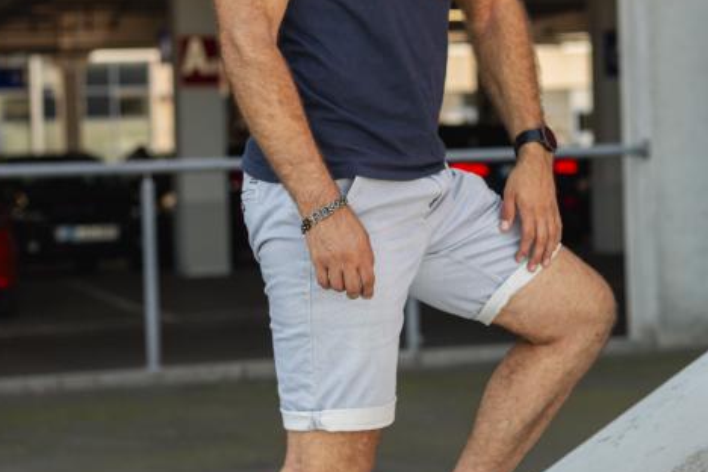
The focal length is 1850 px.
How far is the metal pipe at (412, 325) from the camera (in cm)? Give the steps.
Opposite edges: (413, 299), (413, 357)
Real size ≈ 35.4 cm
Size in pixels = 357 − 299 = 58 px
Depth = focal length × real size / size in pixels = 1850 × 35.4 / 58 = 1129.1 cm
